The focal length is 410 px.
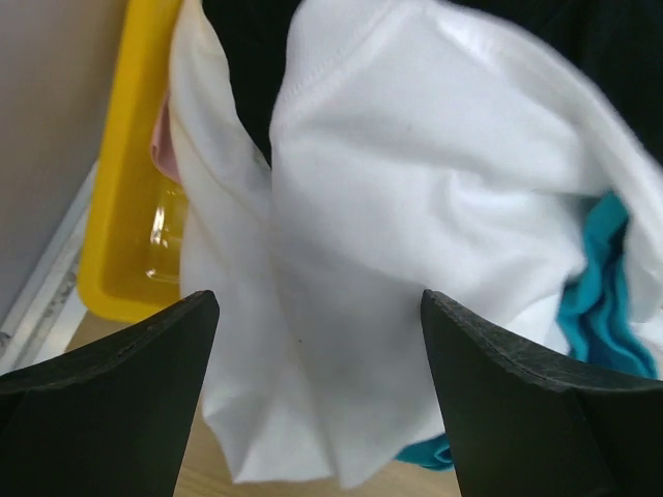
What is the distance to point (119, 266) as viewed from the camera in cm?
21.6

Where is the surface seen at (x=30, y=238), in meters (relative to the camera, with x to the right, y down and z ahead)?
(-0.195, -0.010, 0.257)

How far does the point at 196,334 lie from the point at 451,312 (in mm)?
81

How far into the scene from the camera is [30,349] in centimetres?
26.5

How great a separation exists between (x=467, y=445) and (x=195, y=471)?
22.9 cm

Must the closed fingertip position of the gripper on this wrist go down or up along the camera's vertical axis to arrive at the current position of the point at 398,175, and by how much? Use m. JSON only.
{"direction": "up", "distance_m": 0.042}

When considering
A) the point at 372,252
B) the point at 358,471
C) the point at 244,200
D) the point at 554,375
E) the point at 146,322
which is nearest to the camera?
the point at 554,375

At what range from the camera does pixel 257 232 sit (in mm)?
183

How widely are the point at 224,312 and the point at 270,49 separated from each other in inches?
4.49

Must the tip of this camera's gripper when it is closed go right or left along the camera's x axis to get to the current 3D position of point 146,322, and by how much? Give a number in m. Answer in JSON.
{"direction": "left", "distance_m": 0.045}

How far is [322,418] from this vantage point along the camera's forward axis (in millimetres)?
156

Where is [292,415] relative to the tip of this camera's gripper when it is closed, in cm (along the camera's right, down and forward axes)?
(-1.1, 4.8, 1.1)

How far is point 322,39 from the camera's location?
117 mm

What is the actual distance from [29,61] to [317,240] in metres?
0.18

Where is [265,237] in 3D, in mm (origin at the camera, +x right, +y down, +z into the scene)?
(-31, -7, 181)

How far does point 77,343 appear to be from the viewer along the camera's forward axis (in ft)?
0.85

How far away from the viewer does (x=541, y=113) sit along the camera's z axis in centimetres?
12.9

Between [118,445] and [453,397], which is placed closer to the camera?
[118,445]

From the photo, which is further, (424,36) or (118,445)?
(424,36)

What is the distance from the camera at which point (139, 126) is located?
0.21 m

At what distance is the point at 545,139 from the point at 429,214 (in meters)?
0.05

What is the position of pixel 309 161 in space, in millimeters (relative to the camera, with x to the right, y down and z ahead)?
(-8, -29, 127)

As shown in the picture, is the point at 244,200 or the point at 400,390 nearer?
the point at 400,390

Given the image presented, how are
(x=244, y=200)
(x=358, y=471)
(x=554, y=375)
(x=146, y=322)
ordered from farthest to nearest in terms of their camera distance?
(x=244, y=200), (x=358, y=471), (x=146, y=322), (x=554, y=375)

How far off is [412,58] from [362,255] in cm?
6.1

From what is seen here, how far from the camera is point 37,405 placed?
62 mm

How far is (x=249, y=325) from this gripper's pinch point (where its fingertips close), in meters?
0.05
